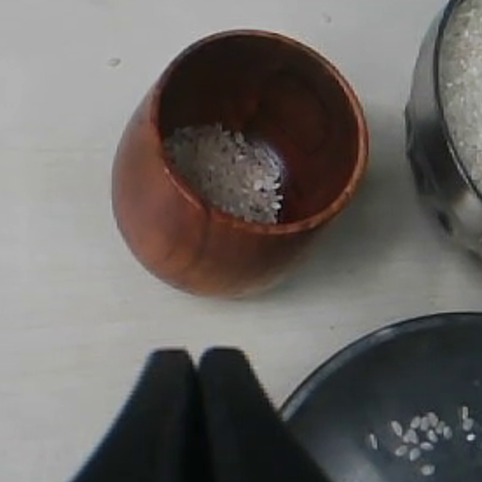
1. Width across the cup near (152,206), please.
8.5 cm
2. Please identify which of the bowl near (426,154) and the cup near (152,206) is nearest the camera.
the cup
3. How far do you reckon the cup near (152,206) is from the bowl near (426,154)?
10.1 cm
